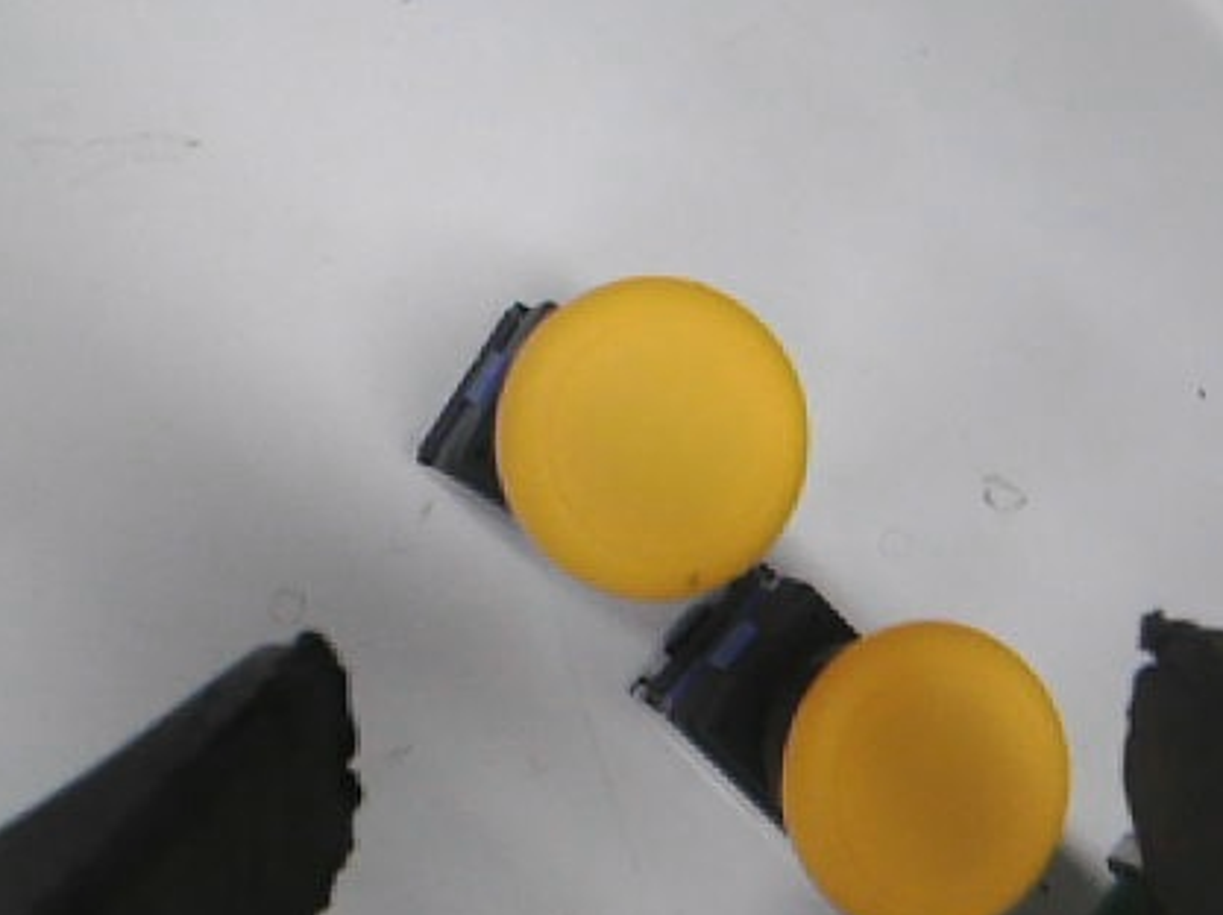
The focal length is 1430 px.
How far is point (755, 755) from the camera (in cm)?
21.0
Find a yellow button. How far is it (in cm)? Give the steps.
Pixel: (655, 412)
Opposite edges: (652, 280), (652, 599)
Size in pixels = 599 - 280 = 319 px
Real size ≈ 3.9 cm
Distance = focal length * real size / size in pixels = 1430 * 3.9 / 319 = 17.5 cm
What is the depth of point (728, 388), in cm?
17.5
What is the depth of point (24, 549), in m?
0.218
